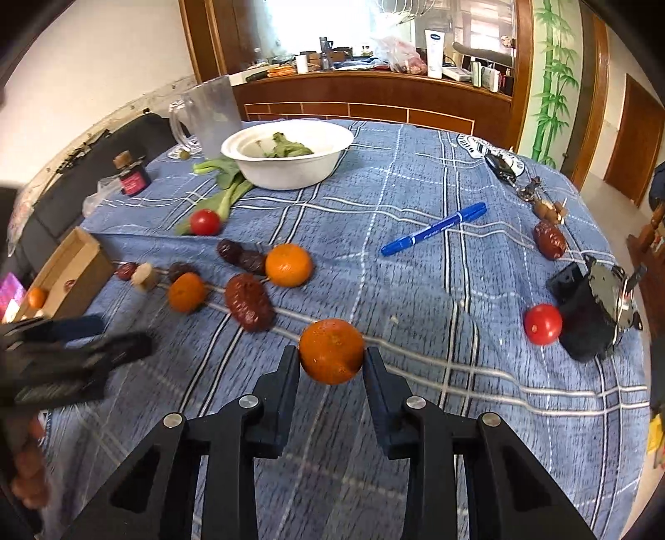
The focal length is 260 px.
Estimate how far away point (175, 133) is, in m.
0.32
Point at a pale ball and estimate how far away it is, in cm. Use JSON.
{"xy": [144, 275], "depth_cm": 19.5}
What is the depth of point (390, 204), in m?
0.24
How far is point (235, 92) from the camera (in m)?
0.87
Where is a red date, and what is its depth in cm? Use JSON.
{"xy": [249, 302], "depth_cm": 16.2}
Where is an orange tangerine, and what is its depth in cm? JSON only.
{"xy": [331, 351], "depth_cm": 10.8}
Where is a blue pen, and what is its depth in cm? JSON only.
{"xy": [434, 229], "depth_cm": 20.8}
